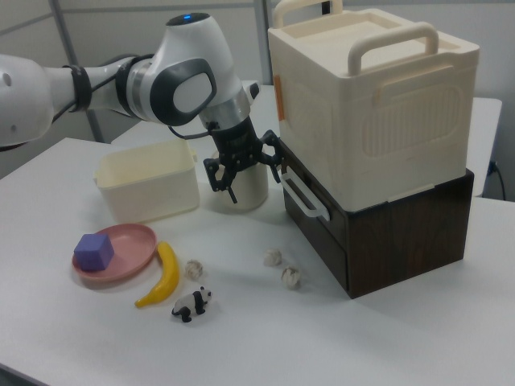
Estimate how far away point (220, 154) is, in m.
0.866
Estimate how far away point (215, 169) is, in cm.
87.6
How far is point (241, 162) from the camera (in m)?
0.875
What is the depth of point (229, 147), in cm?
83.7
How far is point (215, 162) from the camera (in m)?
0.875
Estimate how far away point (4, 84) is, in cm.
53.1
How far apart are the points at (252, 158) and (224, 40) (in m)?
0.216
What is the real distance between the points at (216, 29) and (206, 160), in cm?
24.0
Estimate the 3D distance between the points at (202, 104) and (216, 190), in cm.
20.8
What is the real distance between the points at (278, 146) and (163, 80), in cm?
27.7
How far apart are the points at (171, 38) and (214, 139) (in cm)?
19.7
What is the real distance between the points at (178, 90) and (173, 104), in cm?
2.0
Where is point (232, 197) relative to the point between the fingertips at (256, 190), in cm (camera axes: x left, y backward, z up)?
4.5, 2.3, -1.4
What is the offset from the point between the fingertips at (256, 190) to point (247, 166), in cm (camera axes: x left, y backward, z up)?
1.6, 4.8, 4.4
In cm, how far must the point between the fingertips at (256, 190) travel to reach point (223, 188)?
7.0
